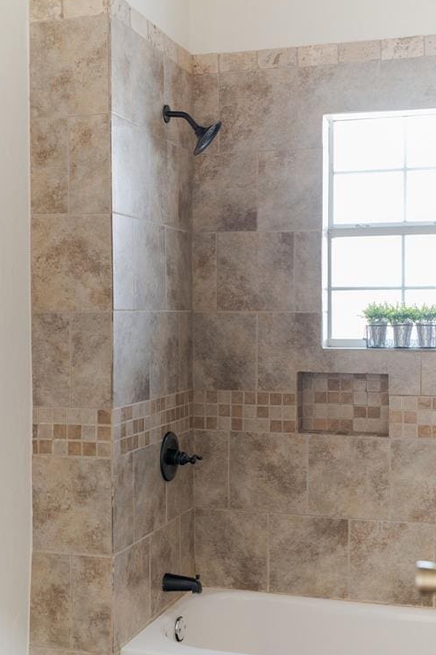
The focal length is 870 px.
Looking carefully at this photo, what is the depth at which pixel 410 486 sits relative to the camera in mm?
3325

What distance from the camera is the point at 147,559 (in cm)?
305

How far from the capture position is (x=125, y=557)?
2.87m

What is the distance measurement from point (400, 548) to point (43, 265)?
1716mm

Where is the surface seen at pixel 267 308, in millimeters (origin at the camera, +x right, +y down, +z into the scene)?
(198, -78, 3487)

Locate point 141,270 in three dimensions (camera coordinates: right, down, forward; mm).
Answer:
(-268, -197, 3039)

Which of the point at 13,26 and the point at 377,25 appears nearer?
the point at 13,26

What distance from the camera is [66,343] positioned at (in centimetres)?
285

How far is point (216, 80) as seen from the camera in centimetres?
354

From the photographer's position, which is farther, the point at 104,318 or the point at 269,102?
the point at 269,102

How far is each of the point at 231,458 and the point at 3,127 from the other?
5.22ft

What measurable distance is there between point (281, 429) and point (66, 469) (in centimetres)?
98

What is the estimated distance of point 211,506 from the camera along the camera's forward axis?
3.57 meters

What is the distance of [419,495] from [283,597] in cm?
67

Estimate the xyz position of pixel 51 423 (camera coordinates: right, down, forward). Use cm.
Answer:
(-55, 32, 287)

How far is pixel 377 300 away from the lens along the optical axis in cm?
358

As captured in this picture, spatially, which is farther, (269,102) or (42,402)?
(269,102)

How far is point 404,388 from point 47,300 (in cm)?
140

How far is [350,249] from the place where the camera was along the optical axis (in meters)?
3.60

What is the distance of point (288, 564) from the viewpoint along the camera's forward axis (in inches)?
137

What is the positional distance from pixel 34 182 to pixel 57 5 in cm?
57
